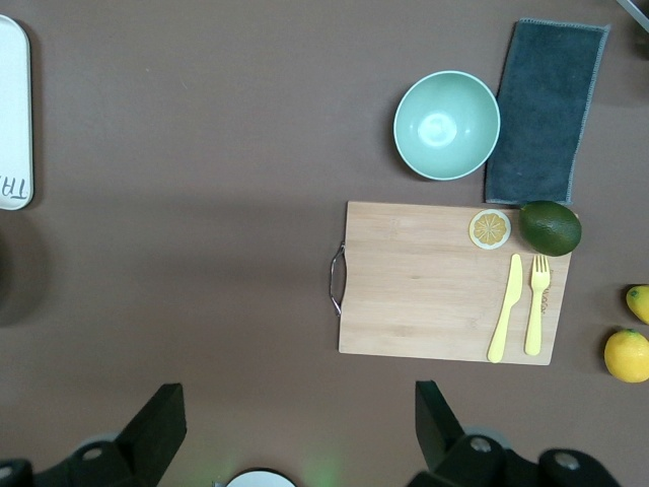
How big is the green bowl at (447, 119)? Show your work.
Actual size ≈ 13.6 cm
Edges: (446, 71), (446, 180)
Size in pixels = 180 - 71 = 109 px
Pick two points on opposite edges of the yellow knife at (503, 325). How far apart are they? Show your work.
Actual size ≈ 16.8 cm
Edges: (494, 363), (520, 257)
Size in pixels = √((520 - 494)² + (363 - 257)²) = 109 px
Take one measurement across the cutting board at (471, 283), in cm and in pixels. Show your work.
Actual size ≈ 32.6 cm
Edges: (345, 277), (564, 289)
Size in pixels = √((564 - 345)² + (289 - 277)²) = 219 px
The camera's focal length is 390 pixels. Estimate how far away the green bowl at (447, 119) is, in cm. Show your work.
Distance = focal length × actual size / size in pixels = 390 × 13.6 / 109 = 48.7 cm
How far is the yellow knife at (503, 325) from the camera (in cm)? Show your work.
Distance = focal length × actual size / size in pixels = 390 × 16.8 / 109 = 60.1 cm
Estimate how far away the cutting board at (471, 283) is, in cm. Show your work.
Distance = focal length × actual size / size in pixels = 390 × 32.6 / 219 = 58.1 cm
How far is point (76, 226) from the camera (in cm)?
59.4
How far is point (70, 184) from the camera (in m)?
0.580
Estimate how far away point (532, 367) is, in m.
0.613
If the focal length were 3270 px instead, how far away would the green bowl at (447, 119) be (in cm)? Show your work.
Distance = focal length × actual size / size in pixels = 3270 × 13.6 / 109 = 408.0 cm
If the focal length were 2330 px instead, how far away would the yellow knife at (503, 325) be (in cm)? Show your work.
Distance = focal length × actual size / size in pixels = 2330 × 16.8 / 109 = 359.1 cm
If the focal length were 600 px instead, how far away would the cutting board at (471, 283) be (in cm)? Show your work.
Distance = focal length × actual size / size in pixels = 600 × 32.6 / 219 = 89.3 cm
